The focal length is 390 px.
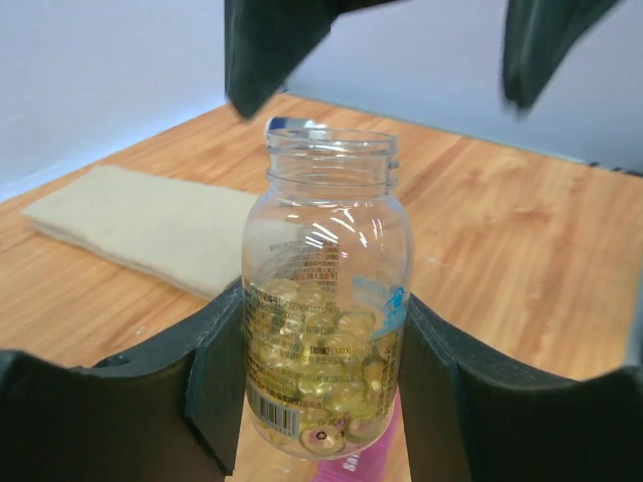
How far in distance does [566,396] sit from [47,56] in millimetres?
704

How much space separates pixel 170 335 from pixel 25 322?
37.3cm

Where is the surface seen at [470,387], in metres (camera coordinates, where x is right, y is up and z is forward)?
(0.024, -0.024, 0.067)

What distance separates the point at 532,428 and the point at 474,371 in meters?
0.020

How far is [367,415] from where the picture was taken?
0.110 meters

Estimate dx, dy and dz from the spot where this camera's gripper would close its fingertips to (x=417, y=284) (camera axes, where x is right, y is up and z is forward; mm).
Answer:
(88, -20, 232)

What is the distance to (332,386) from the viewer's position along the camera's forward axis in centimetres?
10.5

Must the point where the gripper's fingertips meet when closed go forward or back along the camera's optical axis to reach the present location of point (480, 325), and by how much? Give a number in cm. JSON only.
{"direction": "forward", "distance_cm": 19.1}

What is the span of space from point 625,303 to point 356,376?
35.8cm

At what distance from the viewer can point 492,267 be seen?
0.394 m

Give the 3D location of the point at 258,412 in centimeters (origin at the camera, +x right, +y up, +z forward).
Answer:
(-2.0, -4.9, 11.4)

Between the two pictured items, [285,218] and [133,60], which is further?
[133,60]

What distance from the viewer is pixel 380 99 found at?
77.8 cm

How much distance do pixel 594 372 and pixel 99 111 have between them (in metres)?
0.721

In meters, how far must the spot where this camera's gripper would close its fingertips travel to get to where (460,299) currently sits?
0.250

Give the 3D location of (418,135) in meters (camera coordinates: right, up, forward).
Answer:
(0.146, 0.176, 0.630)

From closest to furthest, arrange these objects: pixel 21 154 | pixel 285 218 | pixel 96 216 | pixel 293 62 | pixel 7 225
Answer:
pixel 285 218
pixel 293 62
pixel 96 216
pixel 7 225
pixel 21 154

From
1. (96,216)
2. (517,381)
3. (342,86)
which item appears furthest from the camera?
(342,86)

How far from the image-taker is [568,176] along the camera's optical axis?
0.518 metres

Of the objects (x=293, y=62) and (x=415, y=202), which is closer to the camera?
(x=293, y=62)

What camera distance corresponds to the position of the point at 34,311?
376mm

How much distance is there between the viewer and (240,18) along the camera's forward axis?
0.432 feet

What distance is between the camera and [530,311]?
348 mm

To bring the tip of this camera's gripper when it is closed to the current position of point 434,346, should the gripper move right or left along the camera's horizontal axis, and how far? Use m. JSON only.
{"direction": "right", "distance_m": 0.025}

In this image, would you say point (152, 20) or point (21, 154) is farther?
point (152, 20)

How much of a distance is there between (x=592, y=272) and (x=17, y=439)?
45.0cm

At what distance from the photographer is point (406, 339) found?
11.7 cm
